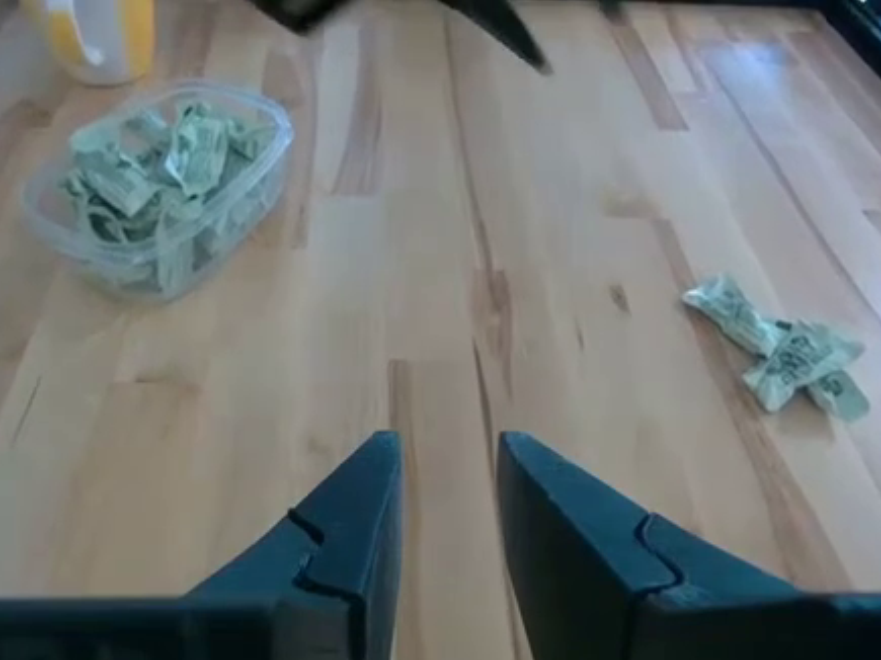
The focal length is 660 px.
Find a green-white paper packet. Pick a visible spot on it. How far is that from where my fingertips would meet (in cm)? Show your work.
Where the fingertips would meet: pixel (464, 468), depth ≈ 10.9 cm
Green-white paper packet: pixel (813, 355), depth ≈ 31.9 cm
Ahead = object depth - fingertip depth = 31.9 - 10.9 = 21.0 cm
Right of the fingertips ≈ 19.0 cm
Down from the fingertips ≈ -1.9 cm
Straight-line distance = √(ahead² + right² + down²) = √(21.0² + 19.0² + (-1.9)²) = 28.4 cm
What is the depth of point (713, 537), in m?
0.275
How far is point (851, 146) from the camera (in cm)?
46.2
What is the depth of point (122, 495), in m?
0.276
